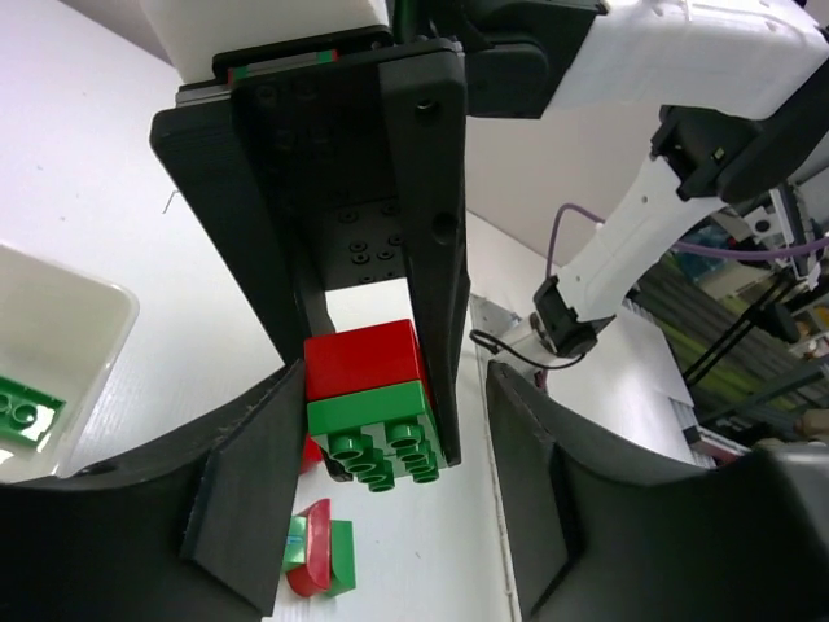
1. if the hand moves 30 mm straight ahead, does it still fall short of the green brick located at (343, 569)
No.
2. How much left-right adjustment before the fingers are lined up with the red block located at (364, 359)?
9 mm to the left.
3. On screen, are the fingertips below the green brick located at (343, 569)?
No.
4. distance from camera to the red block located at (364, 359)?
143 mm.
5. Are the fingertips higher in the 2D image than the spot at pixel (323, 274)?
No.
